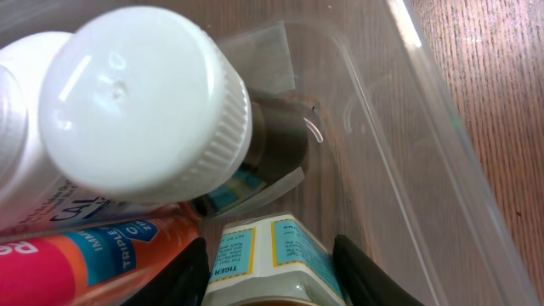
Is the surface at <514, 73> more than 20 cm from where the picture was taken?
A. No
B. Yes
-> A
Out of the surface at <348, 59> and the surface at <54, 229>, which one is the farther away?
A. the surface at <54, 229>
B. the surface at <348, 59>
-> B
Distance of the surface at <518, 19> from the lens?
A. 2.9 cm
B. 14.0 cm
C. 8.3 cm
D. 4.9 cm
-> B
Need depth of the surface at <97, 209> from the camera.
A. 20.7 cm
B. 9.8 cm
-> B
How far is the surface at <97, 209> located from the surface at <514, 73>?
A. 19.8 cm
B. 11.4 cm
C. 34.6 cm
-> A
